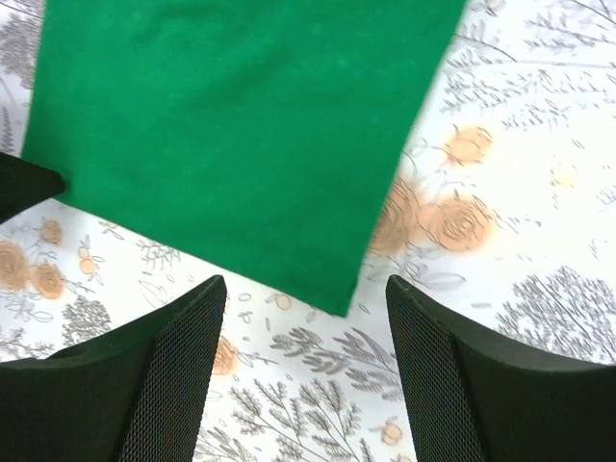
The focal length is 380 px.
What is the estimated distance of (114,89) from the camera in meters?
0.22

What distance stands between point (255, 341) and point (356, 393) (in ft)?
0.23

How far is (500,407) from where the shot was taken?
6.2 cm

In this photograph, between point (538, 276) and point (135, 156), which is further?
point (135, 156)

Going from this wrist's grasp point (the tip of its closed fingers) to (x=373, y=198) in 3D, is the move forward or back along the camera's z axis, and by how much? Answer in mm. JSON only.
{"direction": "forward", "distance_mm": 46}

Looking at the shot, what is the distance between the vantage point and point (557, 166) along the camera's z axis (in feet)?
0.57

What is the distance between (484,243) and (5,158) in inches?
10.23

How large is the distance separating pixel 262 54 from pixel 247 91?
20 millimetres

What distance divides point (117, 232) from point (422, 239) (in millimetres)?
198

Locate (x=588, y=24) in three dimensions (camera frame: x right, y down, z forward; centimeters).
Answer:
(12.2, -9.2, 16.3)

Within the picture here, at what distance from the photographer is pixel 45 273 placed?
283 millimetres

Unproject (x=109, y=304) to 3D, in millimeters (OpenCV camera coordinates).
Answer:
(-142, 50, 269)

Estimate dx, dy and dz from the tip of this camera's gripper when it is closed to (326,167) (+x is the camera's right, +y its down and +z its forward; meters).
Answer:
(0.011, -0.054, 0.048)

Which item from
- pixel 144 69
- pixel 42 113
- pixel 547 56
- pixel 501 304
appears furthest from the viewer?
pixel 42 113

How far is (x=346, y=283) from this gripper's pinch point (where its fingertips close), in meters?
0.06

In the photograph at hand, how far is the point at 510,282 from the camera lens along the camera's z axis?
0.19 m

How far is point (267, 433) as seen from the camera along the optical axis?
0.25 m

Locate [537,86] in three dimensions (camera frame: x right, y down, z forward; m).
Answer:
(0.106, -0.069, 0.172)

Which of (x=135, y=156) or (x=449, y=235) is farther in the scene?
(x=135, y=156)

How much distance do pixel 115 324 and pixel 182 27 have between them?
0.20 m

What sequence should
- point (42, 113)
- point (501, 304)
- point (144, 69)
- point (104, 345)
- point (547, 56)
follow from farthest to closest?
point (42, 113), point (144, 69), point (501, 304), point (547, 56), point (104, 345)

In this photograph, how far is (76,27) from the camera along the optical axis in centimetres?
22.2

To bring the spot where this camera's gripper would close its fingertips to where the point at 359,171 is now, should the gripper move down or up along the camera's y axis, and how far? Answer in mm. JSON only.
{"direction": "up", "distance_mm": 51}

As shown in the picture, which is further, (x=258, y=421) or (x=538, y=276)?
(x=258, y=421)

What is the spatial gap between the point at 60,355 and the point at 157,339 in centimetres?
1.9

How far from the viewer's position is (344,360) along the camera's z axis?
22.2 centimetres

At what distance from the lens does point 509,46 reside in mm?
173
